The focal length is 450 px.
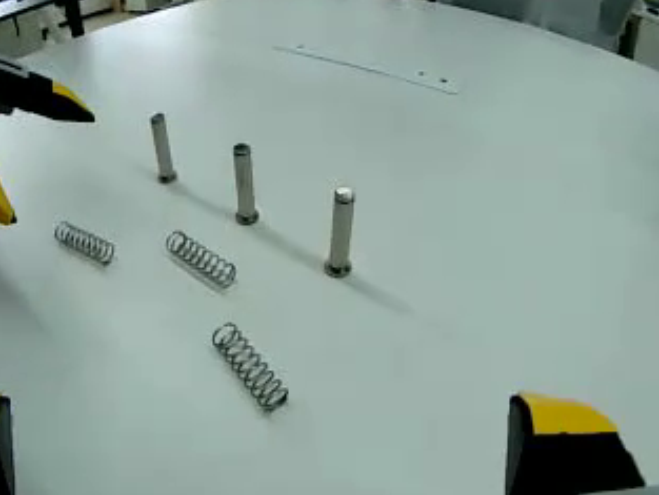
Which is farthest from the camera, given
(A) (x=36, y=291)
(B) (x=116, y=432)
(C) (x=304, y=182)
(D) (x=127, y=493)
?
(C) (x=304, y=182)

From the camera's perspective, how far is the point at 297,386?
21.5cm

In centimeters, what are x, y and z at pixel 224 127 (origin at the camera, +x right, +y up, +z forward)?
(-10.4, 11.9, 42.1)

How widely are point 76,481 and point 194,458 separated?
0.058 m

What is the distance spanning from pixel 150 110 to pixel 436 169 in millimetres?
313

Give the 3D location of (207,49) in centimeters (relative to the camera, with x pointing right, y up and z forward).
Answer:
(-18.6, 30.8, 62.4)

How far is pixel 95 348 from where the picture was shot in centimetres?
21.8

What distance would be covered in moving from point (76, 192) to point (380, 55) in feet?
1.561

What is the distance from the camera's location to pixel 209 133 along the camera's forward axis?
16.05 inches

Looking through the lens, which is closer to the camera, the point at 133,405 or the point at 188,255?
the point at 133,405

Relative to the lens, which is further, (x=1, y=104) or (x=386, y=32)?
(x=386, y=32)

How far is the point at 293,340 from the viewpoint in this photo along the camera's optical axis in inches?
9.35

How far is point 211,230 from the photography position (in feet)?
0.991

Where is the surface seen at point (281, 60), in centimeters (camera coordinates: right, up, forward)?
(-6.4, 26.2, 58.2)

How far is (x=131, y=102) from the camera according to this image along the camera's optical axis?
18.35 inches

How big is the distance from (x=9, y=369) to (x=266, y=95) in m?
0.394

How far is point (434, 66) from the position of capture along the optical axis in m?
0.594

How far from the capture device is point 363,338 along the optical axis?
24.1cm

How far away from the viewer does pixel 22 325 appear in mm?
220

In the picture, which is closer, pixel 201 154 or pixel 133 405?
pixel 133 405

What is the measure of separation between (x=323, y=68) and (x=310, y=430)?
48.8 cm

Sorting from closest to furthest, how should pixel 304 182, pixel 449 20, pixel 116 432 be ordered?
1. pixel 116 432
2. pixel 304 182
3. pixel 449 20

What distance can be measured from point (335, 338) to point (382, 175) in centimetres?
16.9
